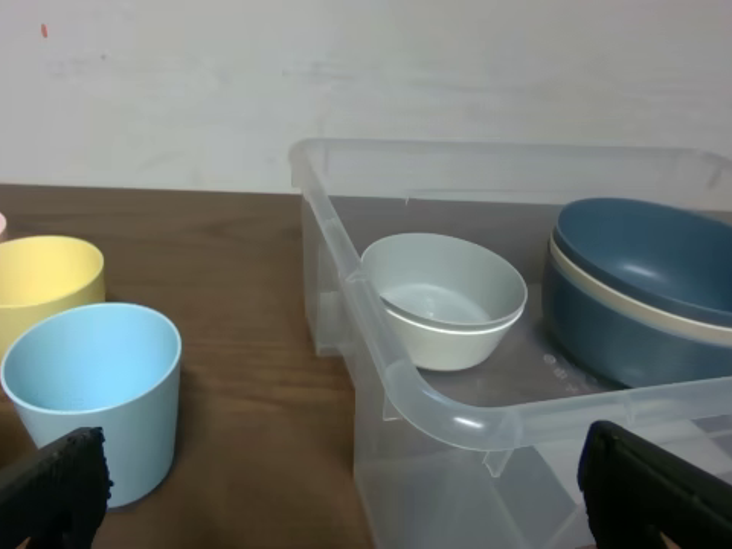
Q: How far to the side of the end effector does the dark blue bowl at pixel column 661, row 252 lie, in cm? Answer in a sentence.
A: For the fingers to line up with the dark blue bowl at pixel column 661, row 252, the hand should shift 28.0 cm to the right.
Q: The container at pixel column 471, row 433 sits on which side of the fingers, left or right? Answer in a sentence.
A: The lateral correction needed for the container at pixel column 471, row 433 is to the right.
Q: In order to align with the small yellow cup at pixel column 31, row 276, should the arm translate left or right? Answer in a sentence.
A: For alignment with the small yellow cup at pixel column 31, row 276, the direction of travel is left.
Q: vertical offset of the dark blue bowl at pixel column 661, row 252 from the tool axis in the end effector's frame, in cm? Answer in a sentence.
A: In the gripper frame, the vertical correction needed to align with the dark blue bowl at pixel column 661, row 252 is 9.5 cm down.
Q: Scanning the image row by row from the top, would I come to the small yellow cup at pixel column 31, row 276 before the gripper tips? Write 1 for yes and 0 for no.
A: 1.
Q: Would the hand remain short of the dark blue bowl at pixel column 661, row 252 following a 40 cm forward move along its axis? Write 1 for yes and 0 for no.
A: 0
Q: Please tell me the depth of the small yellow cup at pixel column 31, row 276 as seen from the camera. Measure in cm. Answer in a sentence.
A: From where the picture was taken, the small yellow cup at pixel column 31, row 276 is about 31.3 cm away.
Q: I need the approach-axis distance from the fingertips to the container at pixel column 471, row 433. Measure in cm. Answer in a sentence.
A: Depth-wise, along the approach, the container at pixel column 471, row 433 lies in front of the fingers by 4.3 cm.
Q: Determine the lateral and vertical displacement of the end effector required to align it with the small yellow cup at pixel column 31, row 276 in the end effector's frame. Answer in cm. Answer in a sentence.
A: To line the gripper up with the small yellow cup at pixel column 31, row 276 in its own frame, it should move 19.3 cm to the left and 6.6 cm down.
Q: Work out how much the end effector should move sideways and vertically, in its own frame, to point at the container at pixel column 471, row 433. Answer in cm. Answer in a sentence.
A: To line the gripper up with the container at pixel column 471, row 433 in its own frame, it should move 4.2 cm to the right and 3.7 cm down.
